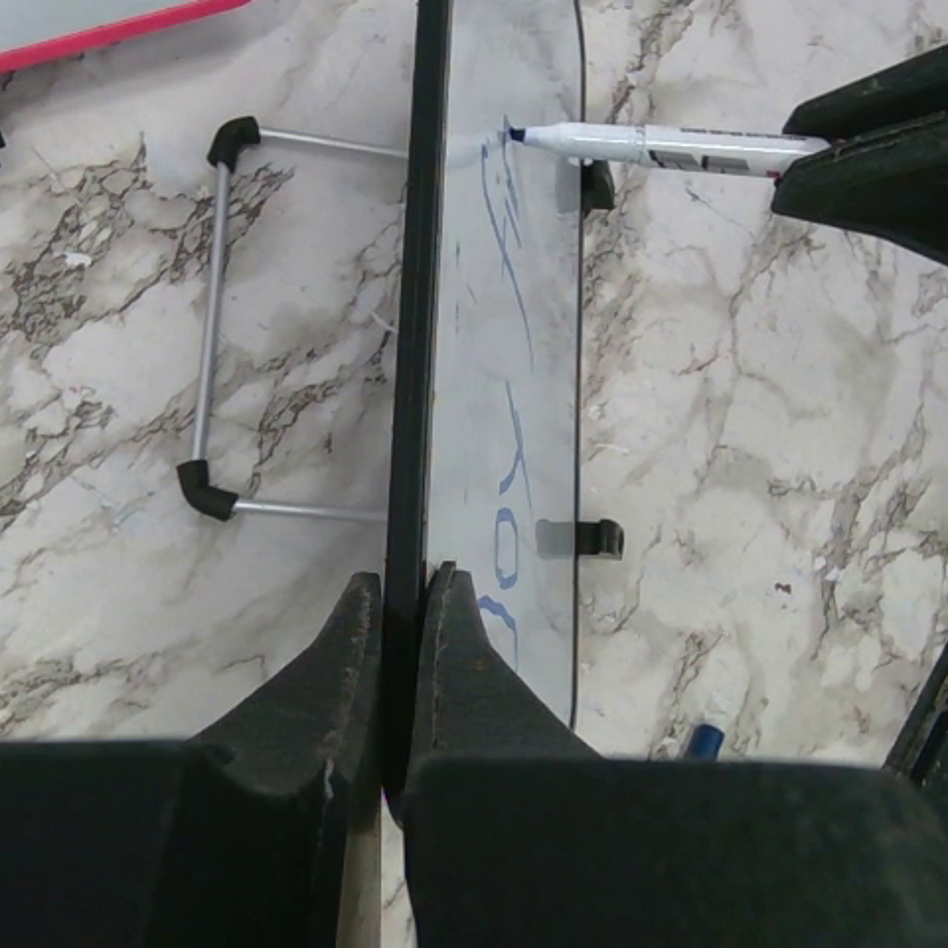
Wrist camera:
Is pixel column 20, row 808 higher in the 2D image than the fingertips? No.
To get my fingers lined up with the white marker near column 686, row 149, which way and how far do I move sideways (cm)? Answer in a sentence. With respect to the gripper tips, the lateral displacement of the white marker near column 686, row 149 is 6.6 cm to the right.
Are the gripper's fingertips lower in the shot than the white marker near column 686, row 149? Yes.
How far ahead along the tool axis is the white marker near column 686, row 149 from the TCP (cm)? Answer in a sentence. Ignoring sideways offset, the white marker near column 686, row 149 is ahead of the fingertips along the tool axis by 11.6 cm.
